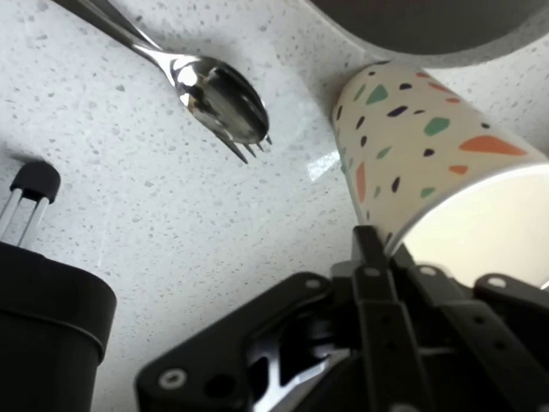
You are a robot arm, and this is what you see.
For the log: distance between the spot at pixel (182, 96) and the worktop at (202, 218)? Answer in a sentence. Answer: The worktop at (202, 218) lies at a distance from the spot at pixel (182, 96) of about 95 mm.
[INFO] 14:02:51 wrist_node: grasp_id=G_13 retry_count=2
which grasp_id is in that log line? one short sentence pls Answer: The grasp_id is G_13.
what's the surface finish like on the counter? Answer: pale with small grey speckles
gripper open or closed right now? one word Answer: Closed
Please tell me the depth of the patterned cup at (425, 134) as seen from the camera. Answer in a sentence. Answer: The camera is separated from the patterned cup at (425, 134) by 154 mm.
How far from the camera would you say the worktop at (202, 218) is? Answer in a sentence. Answer: Along the camera's viewing axis, the worktop at (202, 218) is 272 mm out.
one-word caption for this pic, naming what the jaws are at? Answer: Cup
Estimate the camera's range to the spot at pixel (32, 43). Use a full sentence. Answer: The distance between the camera and the spot at pixel (32, 43) comes out to 187 mm.
